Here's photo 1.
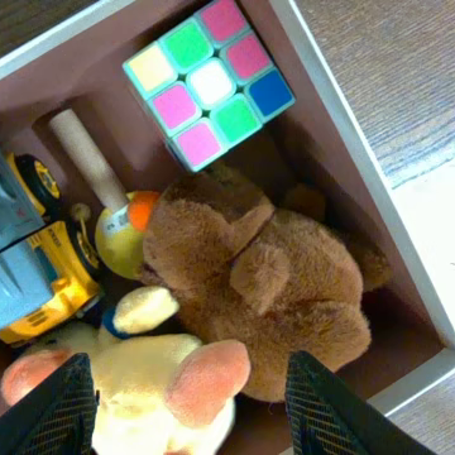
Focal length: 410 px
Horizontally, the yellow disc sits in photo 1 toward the left.
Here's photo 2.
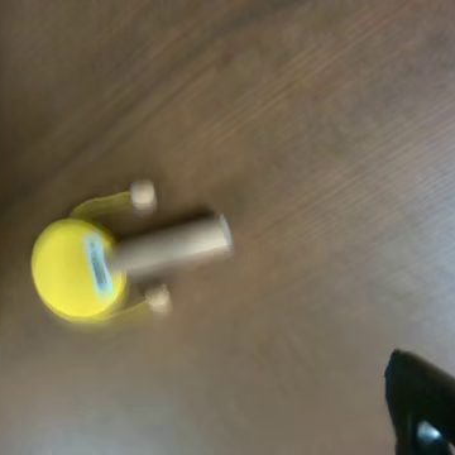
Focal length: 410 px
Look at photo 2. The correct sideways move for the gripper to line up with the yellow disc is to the left.
